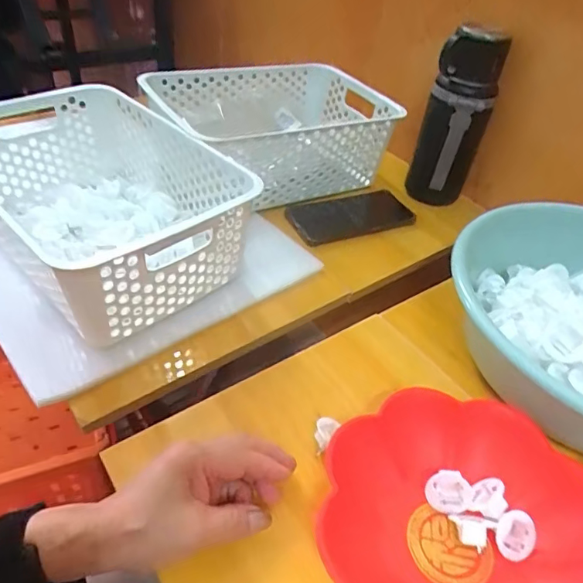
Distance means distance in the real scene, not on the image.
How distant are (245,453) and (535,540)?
217 mm

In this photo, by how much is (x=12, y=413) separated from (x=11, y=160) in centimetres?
56.0

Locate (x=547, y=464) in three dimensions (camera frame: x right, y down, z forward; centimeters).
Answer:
(19.3, 13.0, 36.7)

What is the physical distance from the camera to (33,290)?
466mm

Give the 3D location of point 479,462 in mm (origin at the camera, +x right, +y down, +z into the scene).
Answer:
(149, 135, 385)

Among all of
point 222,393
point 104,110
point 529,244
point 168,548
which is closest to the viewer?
point 168,548

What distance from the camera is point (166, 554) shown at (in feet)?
0.954

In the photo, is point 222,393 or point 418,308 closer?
point 222,393

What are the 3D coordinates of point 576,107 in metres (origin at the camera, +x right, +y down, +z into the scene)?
(0.369, -0.238, 0.632)

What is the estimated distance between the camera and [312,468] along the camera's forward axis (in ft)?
1.276

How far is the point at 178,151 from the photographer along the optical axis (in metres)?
0.569

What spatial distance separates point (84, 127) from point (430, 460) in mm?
532

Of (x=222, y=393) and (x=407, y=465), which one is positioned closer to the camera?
(x=407, y=465)

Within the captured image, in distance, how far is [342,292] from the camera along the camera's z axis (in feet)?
1.806

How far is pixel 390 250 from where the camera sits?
0.609 meters

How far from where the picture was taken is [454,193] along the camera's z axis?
72.3 centimetres

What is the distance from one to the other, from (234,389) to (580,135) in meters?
0.567

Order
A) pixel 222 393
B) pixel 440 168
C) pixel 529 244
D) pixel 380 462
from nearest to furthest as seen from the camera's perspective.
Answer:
pixel 380 462, pixel 222 393, pixel 529 244, pixel 440 168

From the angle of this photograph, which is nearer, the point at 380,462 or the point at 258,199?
the point at 380,462

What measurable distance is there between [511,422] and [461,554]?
105 mm

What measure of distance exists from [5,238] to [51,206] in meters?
0.064

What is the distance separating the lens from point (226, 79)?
0.729 metres

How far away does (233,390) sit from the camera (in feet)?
1.405
